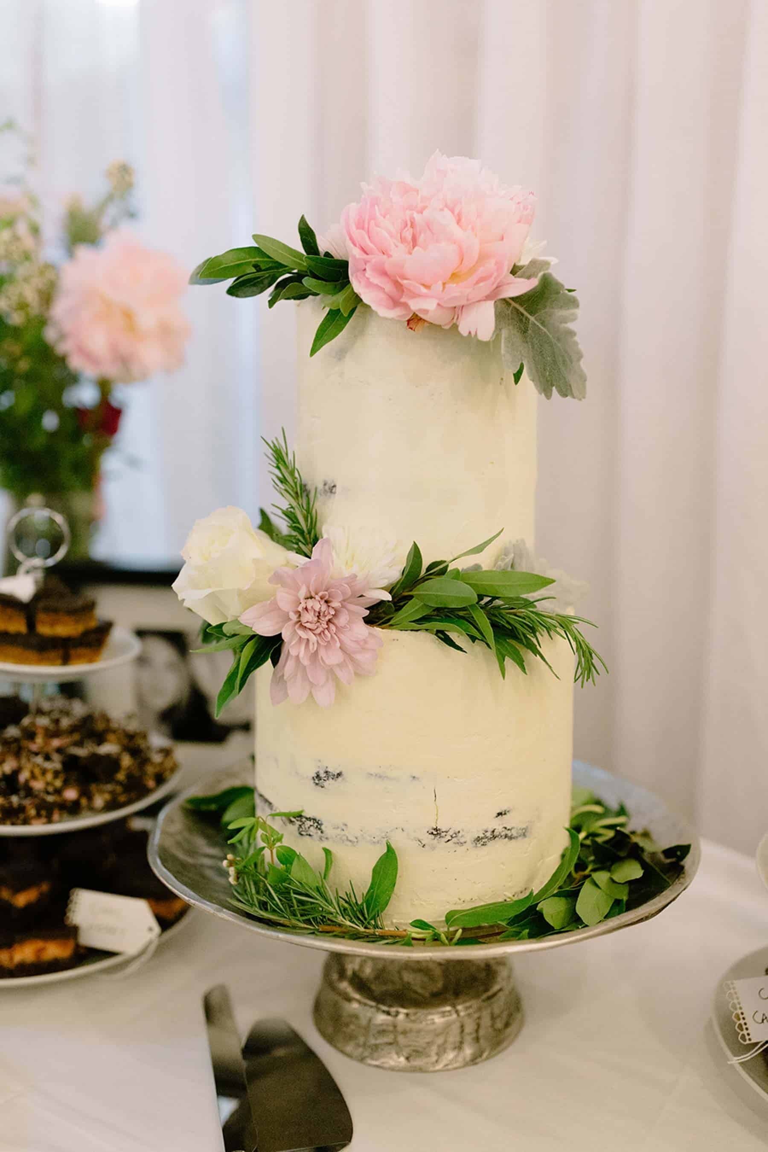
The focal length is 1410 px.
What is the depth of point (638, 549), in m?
1.114
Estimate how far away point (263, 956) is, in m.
1.015
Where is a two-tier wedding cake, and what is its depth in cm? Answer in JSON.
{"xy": [406, 552], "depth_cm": 84.8}
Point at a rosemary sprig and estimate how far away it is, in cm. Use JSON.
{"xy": [292, 498], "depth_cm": 89.1}
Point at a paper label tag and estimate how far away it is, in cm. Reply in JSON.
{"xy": [112, 920], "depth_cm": 97.5}
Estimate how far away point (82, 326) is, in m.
1.194
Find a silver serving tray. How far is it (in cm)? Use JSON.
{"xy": [208, 882], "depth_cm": 90.2}
